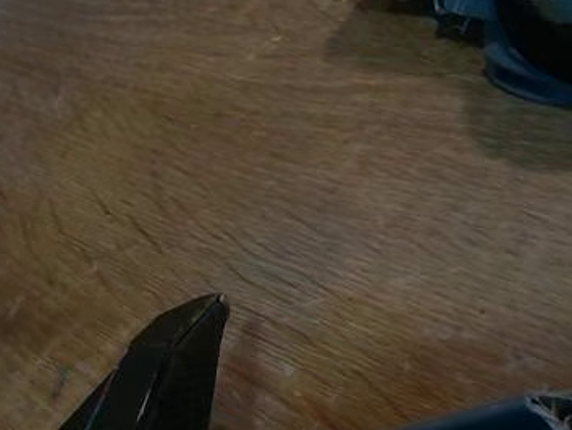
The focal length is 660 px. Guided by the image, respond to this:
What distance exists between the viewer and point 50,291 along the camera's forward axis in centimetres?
16.7

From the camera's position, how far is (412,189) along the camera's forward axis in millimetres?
145

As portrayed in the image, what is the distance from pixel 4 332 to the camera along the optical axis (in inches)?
6.45

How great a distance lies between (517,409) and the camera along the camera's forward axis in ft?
0.283

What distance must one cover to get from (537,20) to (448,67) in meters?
0.036

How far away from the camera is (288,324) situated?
0.443ft

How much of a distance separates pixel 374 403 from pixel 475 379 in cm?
1.9

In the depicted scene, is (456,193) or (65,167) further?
(65,167)

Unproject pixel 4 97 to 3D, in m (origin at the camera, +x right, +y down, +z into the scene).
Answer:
(-0.096, -0.040, 0.237)

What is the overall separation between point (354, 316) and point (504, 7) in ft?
0.250

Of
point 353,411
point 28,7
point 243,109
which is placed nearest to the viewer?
point 353,411

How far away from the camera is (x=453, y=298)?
12.4 centimetres

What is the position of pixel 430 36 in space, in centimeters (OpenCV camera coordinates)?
(4.0, -5.0, 17.8)

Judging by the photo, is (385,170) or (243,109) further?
(243,109)

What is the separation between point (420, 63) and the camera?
17.2cm

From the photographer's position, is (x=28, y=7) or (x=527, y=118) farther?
(x=28, y=7)

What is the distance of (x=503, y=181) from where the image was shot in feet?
0.451

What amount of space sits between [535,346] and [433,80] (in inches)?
3.17

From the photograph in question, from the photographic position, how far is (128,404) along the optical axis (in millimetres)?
80

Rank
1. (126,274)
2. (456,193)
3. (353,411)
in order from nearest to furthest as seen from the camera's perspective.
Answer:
(353,411) < (456,193) < (126,274)

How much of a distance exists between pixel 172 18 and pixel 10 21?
8.3 centimetres

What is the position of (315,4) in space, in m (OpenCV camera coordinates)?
(0.010, -0.067, 0.207)
